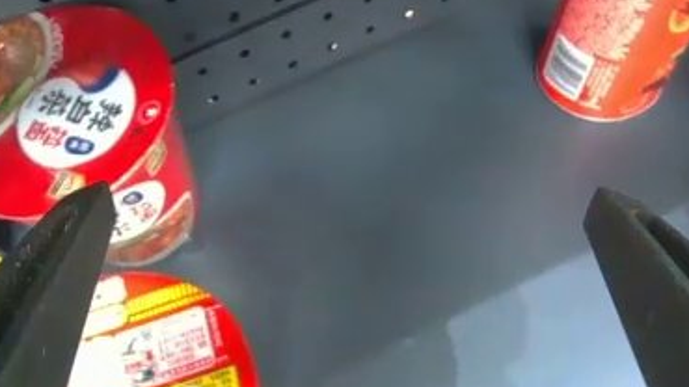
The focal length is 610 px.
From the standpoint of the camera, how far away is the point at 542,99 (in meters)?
0.35

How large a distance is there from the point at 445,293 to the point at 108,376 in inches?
6.79

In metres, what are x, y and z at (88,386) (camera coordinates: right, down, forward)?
(-0.078, 0.058, 0.176)

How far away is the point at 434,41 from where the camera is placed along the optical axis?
0.38m

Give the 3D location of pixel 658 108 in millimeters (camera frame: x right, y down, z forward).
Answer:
(170, -45, 349)

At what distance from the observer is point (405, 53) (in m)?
0.37

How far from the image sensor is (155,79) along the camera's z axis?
0.24 metres

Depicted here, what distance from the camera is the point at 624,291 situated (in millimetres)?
113

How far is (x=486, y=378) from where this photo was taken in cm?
28.0

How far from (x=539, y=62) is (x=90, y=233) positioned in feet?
0.99

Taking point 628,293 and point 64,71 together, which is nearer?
point 628,293

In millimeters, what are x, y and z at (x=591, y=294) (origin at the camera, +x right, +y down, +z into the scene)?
(117, 49, 298)

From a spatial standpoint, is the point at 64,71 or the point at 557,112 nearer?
the point at 64,71

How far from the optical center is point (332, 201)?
0.33 meters

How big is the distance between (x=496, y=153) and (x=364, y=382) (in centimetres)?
14.3

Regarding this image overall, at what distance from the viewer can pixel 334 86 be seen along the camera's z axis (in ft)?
1.20

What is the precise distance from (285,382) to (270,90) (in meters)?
0.17

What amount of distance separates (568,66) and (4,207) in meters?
0.27

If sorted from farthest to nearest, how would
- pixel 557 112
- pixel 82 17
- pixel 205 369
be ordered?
1. pixel 557 112
2. pixel 82 17
3. pixel 205 369

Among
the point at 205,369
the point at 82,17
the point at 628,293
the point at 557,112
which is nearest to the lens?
the point at 628,293

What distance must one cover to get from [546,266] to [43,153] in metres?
0.23

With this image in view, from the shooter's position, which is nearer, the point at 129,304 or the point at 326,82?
the point at 129,304

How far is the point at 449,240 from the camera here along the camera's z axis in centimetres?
31.4
